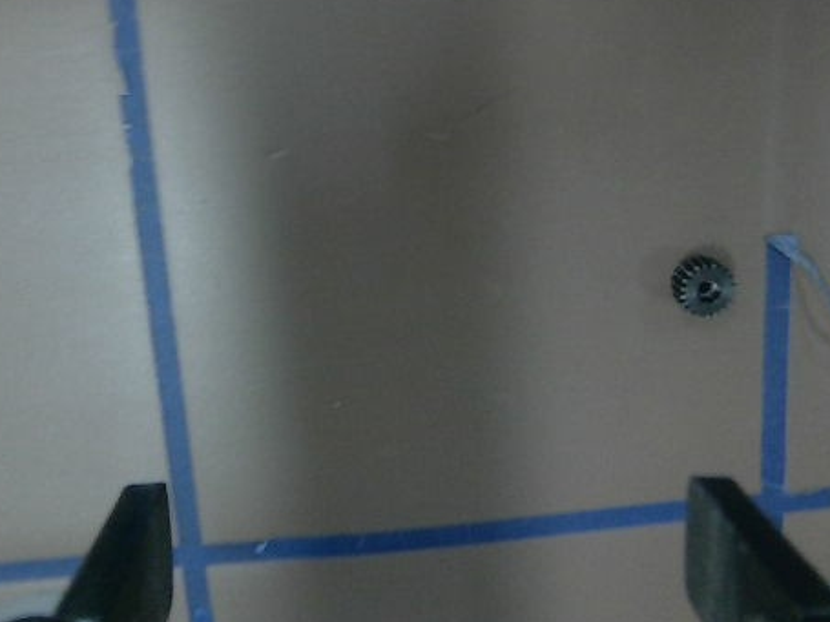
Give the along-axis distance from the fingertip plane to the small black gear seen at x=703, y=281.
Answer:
168 mm
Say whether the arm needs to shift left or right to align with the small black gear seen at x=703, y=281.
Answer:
right
